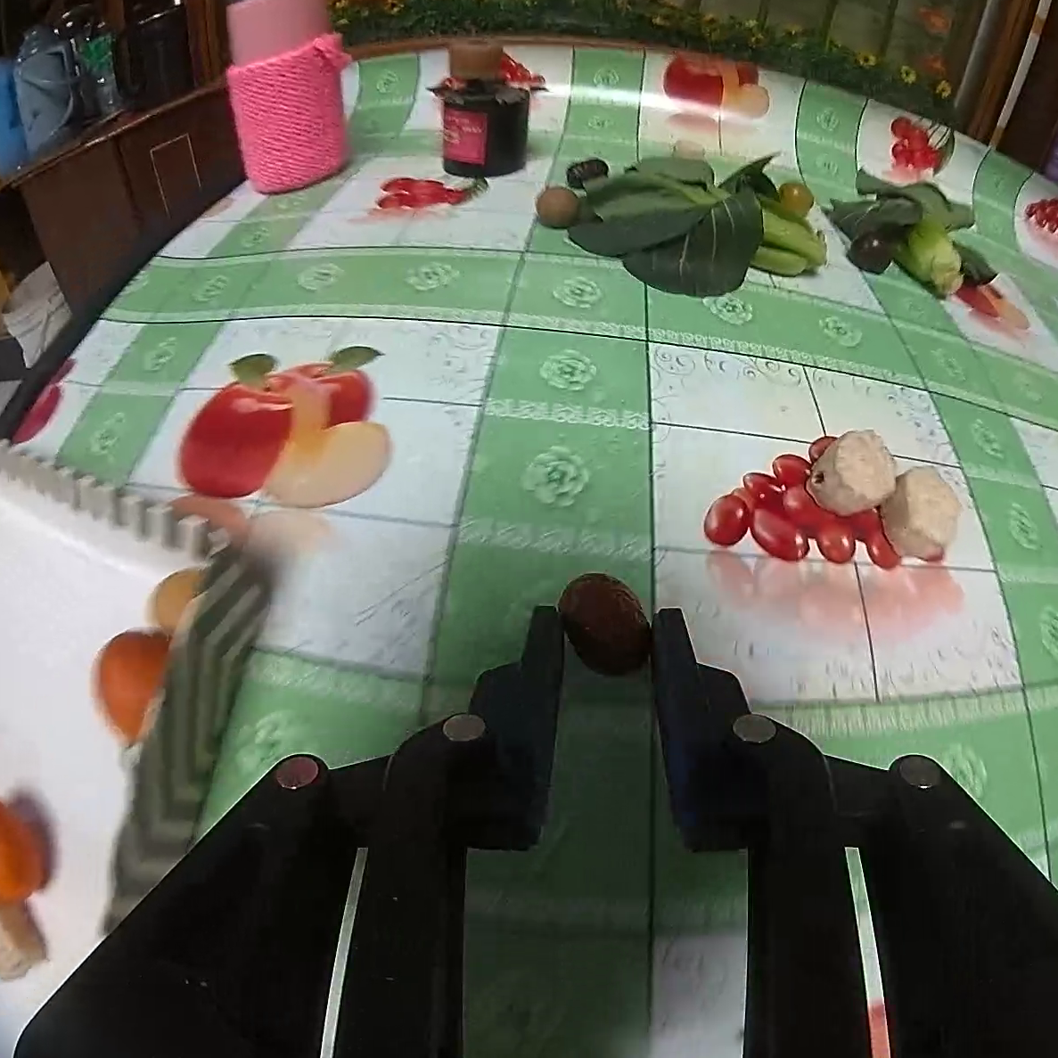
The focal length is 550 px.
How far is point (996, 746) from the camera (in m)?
0.131
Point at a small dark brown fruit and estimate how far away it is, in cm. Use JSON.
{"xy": [607, 647], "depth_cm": 12.6}
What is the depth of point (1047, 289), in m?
0.368
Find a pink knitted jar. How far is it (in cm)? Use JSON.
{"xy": [291, 93], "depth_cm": 22.7}
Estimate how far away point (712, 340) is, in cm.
22.3
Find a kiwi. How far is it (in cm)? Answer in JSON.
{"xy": [560, 206], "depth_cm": 25.5}
